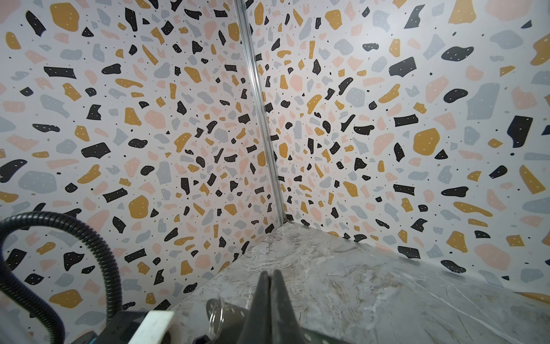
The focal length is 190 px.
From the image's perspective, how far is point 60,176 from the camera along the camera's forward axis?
48.8 cm

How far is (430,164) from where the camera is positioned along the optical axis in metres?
0.502

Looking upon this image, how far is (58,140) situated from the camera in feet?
1.589

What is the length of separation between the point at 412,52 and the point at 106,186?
870 millimetres

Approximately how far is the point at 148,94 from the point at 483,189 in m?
0.933

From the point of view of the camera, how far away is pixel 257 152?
88.4 centimetres

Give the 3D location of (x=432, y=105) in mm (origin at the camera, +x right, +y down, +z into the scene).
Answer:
(392, -148, 468)

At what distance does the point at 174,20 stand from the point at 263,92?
1.262 ft

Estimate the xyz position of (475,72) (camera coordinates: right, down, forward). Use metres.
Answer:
(0.430, -0.193, 0.405)

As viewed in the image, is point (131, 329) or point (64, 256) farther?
point (64, 256)

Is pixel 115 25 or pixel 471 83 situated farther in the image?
pixel 115 25

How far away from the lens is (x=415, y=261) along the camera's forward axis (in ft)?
1.900

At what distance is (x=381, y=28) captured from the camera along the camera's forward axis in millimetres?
490

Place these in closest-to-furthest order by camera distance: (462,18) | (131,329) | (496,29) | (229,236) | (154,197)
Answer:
(131,329)
(496,29)
(462,18)
(154,197)
(229,236)

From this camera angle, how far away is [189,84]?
0.689 metres

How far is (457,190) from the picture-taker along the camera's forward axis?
477 mm

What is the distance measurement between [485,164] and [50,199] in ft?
3.392
